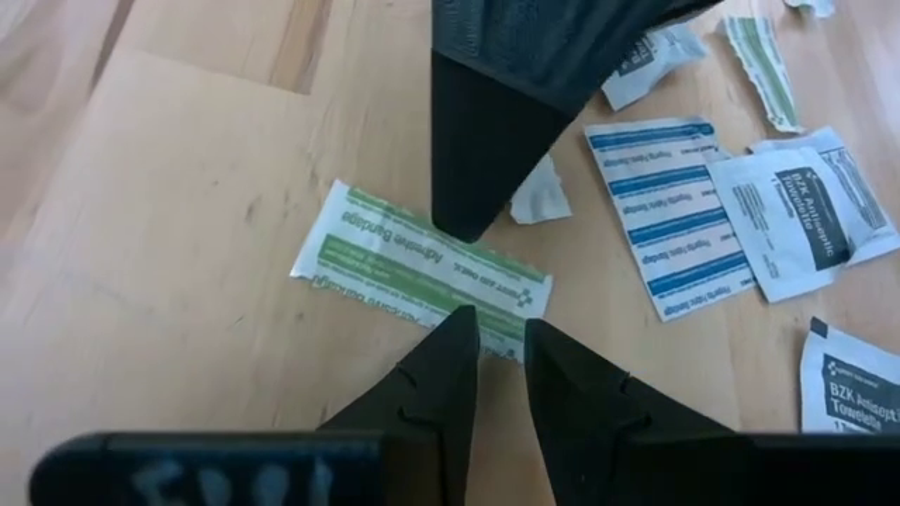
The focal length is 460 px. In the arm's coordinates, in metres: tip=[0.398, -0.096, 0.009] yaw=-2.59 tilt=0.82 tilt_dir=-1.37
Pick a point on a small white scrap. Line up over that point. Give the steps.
Small white scrap: pixel (539, 197)
Going straight down, the gripper lands at: (493, 337)
Gap right in the picture ~ 0.014 m
Gap up in the picture ~ 0.040 m
Picture right, in the arm's axes = (cos(yaw), sin(yaw)) = (cos(-2.59), sin(-2.59)) = (-0.852, -0.524)
Picture up, in the arm's axes = (-sin(yaw), cos(yaw)) = (0.524, -0.852)
Move = gap right * picture right + gap up * picture up = 0.014 * (-0.852, -0.524) + 0.040 * (0.524, -0.852) = (0.009, -0.041) m
New position = tip + move = (0.398, -0.096) + (0.009, -0.041) = (0.407, -0.137) m
Distance to move = sqrt(0.009**2 + (-0.041)**2) = 0.042 m
Lined up before moving (within 0.02 m)? 0.042 >= 0.02, so no
